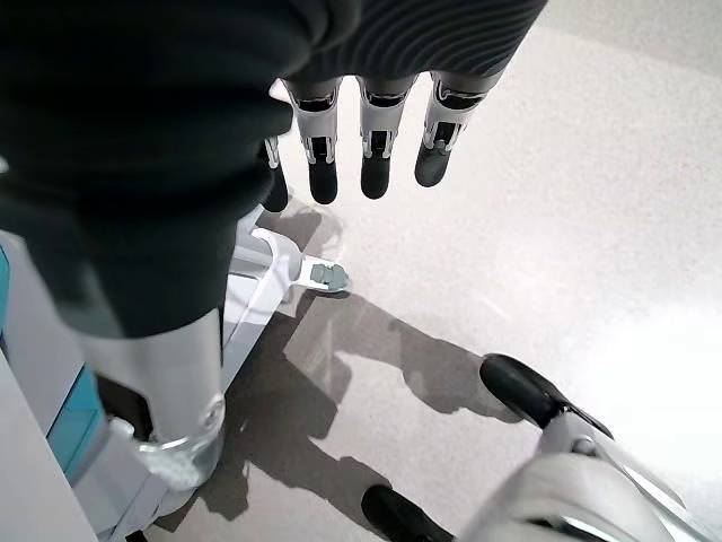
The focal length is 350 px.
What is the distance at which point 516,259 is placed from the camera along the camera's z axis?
0.609m

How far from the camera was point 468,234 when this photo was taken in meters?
0.644

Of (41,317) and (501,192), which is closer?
(41,317)

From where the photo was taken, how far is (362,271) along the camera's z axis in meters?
0.703

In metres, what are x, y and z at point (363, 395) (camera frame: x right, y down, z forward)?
(0.014, 0.238, 0.680)

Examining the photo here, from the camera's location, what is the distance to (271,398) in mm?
739

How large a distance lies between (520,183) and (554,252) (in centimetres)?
13.7

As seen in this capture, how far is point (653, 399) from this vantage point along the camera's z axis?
1.691 feet

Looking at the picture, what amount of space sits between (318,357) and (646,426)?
55.3cm

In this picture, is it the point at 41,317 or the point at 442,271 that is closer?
the point at 41,317

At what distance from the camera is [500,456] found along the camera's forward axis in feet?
1.928

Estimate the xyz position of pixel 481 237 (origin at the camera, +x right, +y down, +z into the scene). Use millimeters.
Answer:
(228, -67, 635)

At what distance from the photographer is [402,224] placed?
69.2 cm

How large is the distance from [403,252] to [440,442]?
354 millimetres

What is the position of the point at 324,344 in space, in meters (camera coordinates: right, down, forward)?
(-0.067, 0.146, 0.717)

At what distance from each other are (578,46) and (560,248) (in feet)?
1.220

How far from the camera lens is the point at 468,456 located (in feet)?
1.986

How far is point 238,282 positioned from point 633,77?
2.389 feet

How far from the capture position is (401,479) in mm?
643

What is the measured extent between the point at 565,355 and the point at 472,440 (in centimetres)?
21.5

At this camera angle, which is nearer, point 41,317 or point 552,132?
point 41,317
